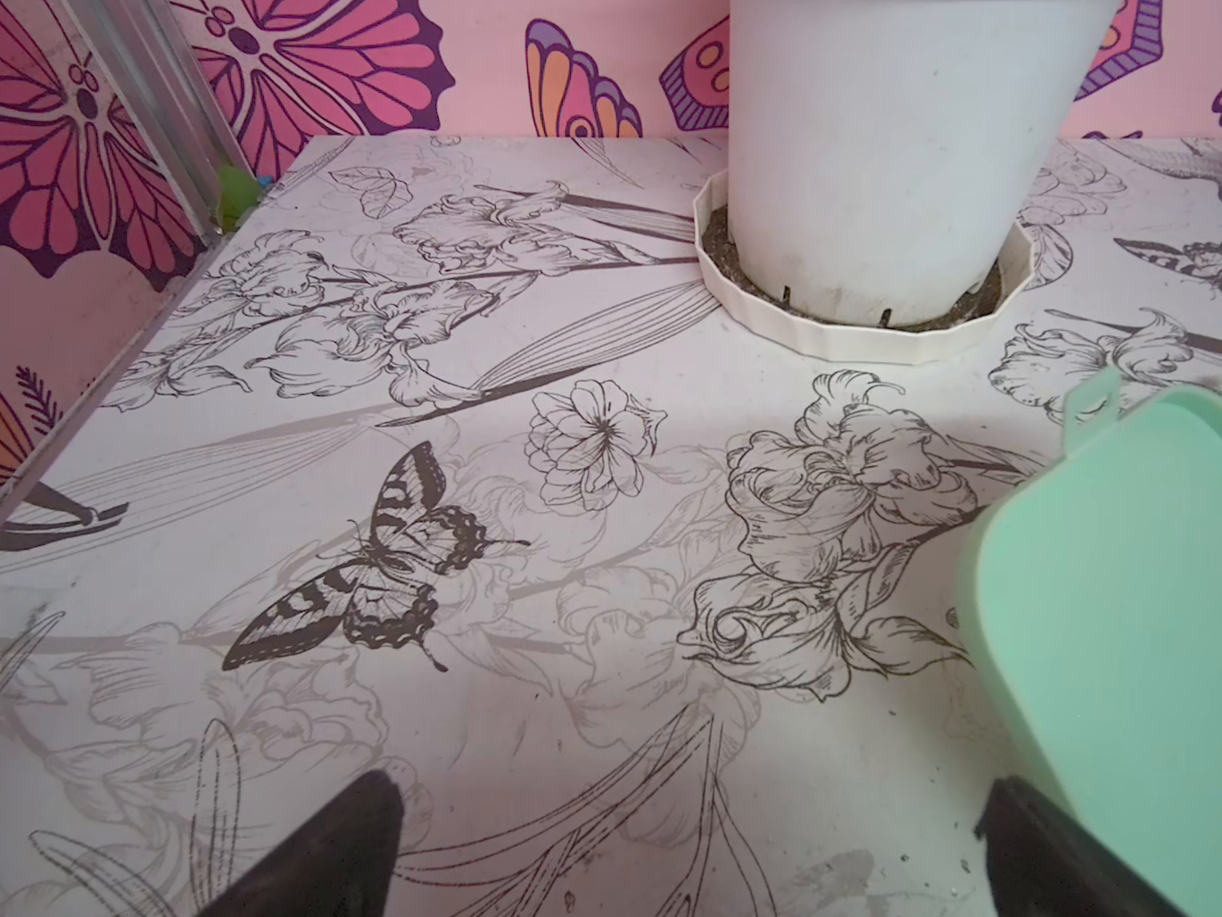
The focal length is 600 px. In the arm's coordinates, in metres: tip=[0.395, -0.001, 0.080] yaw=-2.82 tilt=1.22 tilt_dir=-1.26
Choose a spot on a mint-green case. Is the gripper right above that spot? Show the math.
Mint-green case: at (1197, 693)
Going straight down, the gripper lands at: (691, 900)
Gap right in the image ~ 0.120 m
Gap up in the image ~ 0.033 m
Image right, in the arm's axes = (cos(yaw), sin(yaw)) = (cos(-2.82), sin(-2.82)) = (-0.949, -0.316)
Image up, in the arm's axes = (-sin(yaw), cos(yaw)) = (0.316, -0.949)
Move = gap right * image right + gap up * image up = 0.120 * (-0.949, -0.316) + 0.033 * (0.316, -0.949) = (-0.103, -0.069) m
Goal = tip + move = (0.395, -0.001) + (-0.103, -0.069) = (0.292, -0.070) m
Length of the move = sqrt((-0.103)**2 + (-0.069)**2) = 0.124 m
Lined up (within 0.02 m)? 0.124 >= 0.02, so no
